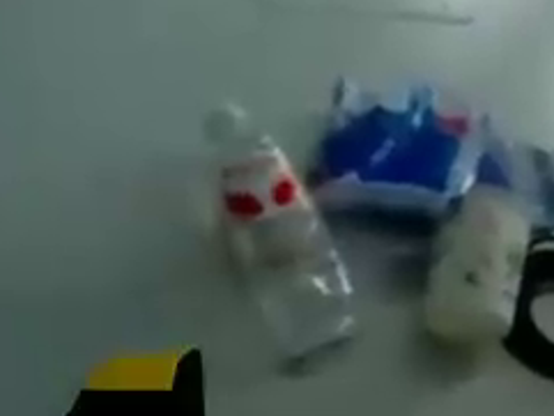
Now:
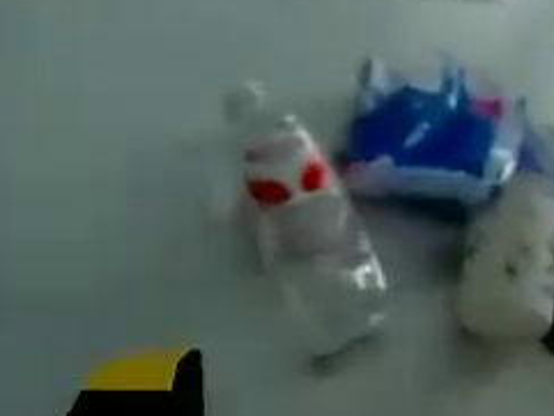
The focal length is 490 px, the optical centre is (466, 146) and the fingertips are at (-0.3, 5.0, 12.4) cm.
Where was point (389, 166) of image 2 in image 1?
[355, 182]
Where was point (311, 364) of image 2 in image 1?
[287, 366]
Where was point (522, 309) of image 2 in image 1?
[483, 314]
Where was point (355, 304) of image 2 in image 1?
[324, 310]
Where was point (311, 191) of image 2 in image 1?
[282, 205]
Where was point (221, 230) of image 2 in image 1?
[201, 241]
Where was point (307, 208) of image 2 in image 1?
[279, 220]
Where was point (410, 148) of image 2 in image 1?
[376, 164]
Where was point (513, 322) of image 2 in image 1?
[474, 326]
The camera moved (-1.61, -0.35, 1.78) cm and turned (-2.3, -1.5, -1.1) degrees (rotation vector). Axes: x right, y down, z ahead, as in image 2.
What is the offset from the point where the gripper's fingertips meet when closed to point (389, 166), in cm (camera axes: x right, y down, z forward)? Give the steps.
Same point in image 1: (355, 182)
Lens distortion: too large to triangulate
Depth by eye ≈ 27.0 cm
Right of the camera = (x - centre x) · depth / focal length = (389 - 466) · 27.0 / 490 = -4.2 cm
Down from the camera = (y - centre y) · depth / focal length = (166 - 146) · 27.0 / 490 = 1.1 cm
From the fingertips = (right, down, depth) - fingertips = (-4.2, 1.1, 27.0) - (-0.3, 5.0, 12.4) = (-3.9, -3.9, 14.6) cm
Is that point where the fingertips would close? no
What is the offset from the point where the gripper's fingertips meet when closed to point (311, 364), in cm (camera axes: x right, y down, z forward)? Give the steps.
Same point in image 1: (287, 366)
Lens distortion: too large to triangulate
Depth by eye ≈ 23.1 cm
Right of the camera ≈ -8.2 cm
Down from the camera ≈ 11.5 cm
From the fingertips = (right, down, depth) - fingertips = (-8.2, 11.5, 23.1) - (-0.3, 5.0, 12.4) = (-7.9, 6.5, 10.7) cm
Is that point where the fingertips would close? no
